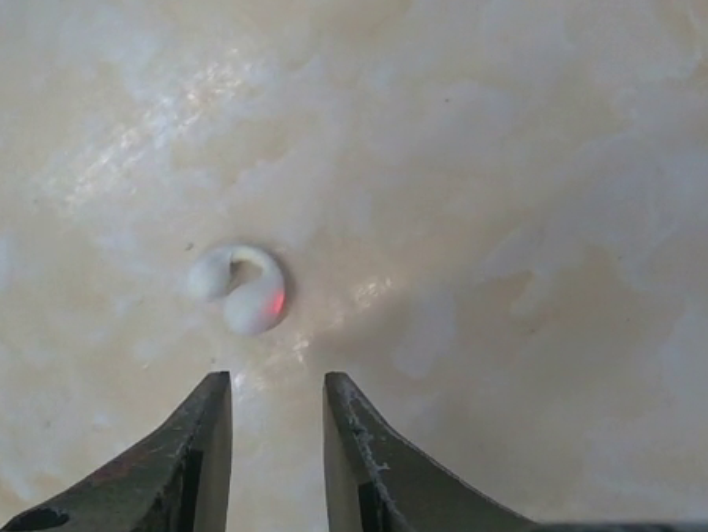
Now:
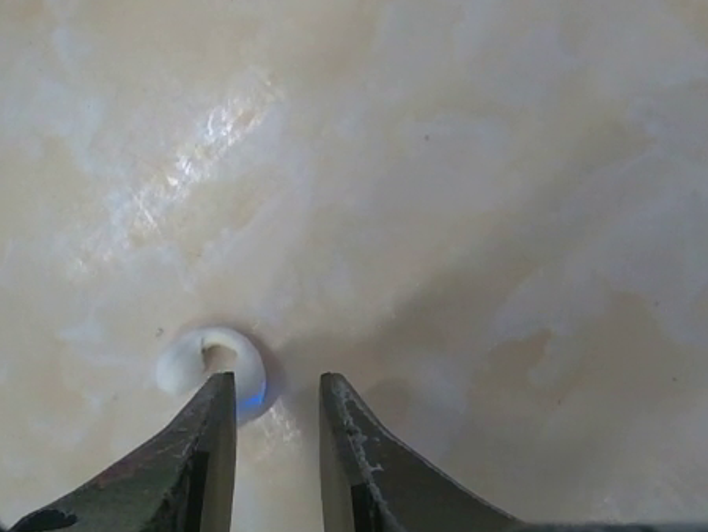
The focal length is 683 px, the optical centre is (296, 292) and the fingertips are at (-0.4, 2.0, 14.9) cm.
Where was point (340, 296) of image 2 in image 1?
[357, 228]
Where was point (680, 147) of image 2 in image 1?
[653, 130]
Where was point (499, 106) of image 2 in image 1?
[510, 80]
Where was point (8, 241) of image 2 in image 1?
[52, 153]
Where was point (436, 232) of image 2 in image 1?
[446, 180]
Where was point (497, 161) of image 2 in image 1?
[504, 126]
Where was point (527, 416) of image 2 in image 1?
[506, 339]
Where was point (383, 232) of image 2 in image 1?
[400, 176]
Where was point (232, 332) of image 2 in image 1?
[259, 251]
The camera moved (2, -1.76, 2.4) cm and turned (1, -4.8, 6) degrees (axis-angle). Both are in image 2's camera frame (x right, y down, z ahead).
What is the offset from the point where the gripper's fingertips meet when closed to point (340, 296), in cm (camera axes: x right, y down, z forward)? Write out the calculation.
Same point in image 1: (357, 228)
Lens distortion: small
Without the rotation = (357, 228) rotated by (-1, 4.8, -6) degrees = (408, 230)
Disparity in x = 408 - 340 = 68 px
Pixels from centre = 408 - 296 = 112 px
Depth = (focal length × move right - pixels from centre × move ahead) / disparity = (683 × 2 - 112 × 2.4) / 68 = (1366 - 268.8) / 68 = 1097.2 / 68 = 16.1 cm
Right of the camera = (x - centre x) × depth / focal length = (340 - 296) × 16.1 / 683 = 1.0 cm
Down from the camera = (y - centre y) × depth / focal length = (296 - 292) × 16.1 / 683 = 0.1 cm
Offset = (right, down, depth) - fingertips = (1.0, 0.1, 16.1) - (-0.4, 2.0, 14.9) = (1.4, -1.9, 1.2) cm
Would the fingertips close on that exact spot? no
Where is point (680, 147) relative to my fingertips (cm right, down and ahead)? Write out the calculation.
Same point in image 1: (653, 130)
Lens distortion: small
Without the rotation = (653, 130) rotated by (-1, 4.8, -6) degrees = (708, 94)
Disparity in y = 94 - 147 = -53 px
Pixels from centre = 94 - 292 = -198 px
Depth = (focal length × move down - pixels from centre × move ahead) / disparity = (683 × (-1.76) - (-198) × 2.4) / (-53) = (-1202.08 - (-475.2)) / (-53) = -726.88 / (-53) = 13.7 cm
Right of the camera = (x - centre x) × depth / focal length = (680 - 296) × 13.7 / 683 = 7.7 cm
Down from the camera = (y - centre y) × depth / focal length = (147 - 292) × 13.7 / 683 = -2.9 cm
Offset = (right, down, depth) - fingertips = (7.7, -2.9, 13.7) - (-0.4, 2.0, 14.9) = (8.1, -4.9, -1.2) cm
Would the fingertips close on that exact spot? no
